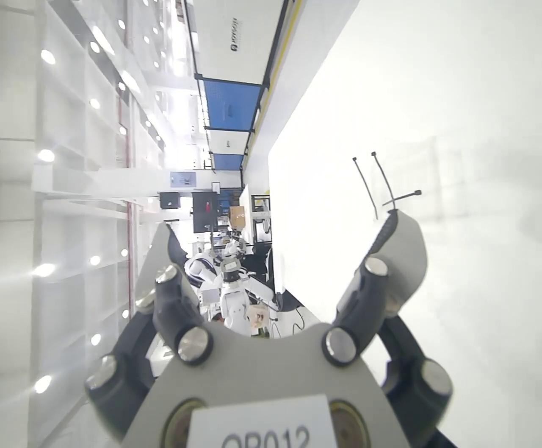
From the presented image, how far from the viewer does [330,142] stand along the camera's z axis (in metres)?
0.402

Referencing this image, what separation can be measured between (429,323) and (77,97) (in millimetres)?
7238

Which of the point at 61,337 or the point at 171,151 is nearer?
the point at 61,337

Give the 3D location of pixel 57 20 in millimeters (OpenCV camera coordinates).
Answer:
(-4731, -4190, 3976)

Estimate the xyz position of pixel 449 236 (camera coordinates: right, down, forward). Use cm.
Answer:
(17.9, 2.3, 19.5)

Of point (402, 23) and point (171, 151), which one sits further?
point (171, 151)

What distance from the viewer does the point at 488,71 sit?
0.165m

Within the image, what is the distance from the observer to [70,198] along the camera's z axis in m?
4.553

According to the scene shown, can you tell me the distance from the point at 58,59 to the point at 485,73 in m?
7.219

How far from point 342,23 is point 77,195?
640.7cm

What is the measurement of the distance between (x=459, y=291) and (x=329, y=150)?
31.4cm

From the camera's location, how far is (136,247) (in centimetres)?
616.0

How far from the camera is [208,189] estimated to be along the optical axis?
18.400ft

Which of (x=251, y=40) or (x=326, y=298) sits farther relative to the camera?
(x=251, y=40)

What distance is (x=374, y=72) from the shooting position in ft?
0.931

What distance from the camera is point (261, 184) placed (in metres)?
3.727

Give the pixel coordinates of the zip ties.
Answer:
[386, 179]

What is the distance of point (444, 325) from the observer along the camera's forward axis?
0.197m
